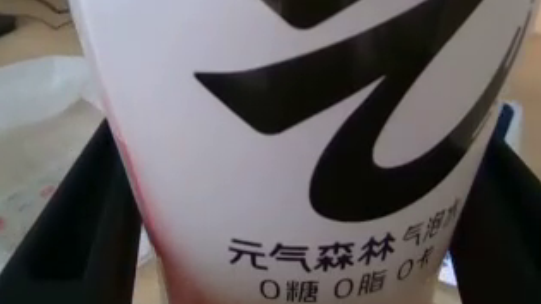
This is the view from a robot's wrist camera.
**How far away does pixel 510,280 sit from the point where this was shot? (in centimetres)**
about 9 centimetres

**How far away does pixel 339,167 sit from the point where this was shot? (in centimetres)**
about 7 centimetres

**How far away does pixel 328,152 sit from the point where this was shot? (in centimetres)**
about 7 centimetres

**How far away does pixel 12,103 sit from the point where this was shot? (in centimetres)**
about 49 centimetres

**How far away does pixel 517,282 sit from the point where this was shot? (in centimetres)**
about 8 centimetres

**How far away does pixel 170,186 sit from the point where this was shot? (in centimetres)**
about 8 centimetres

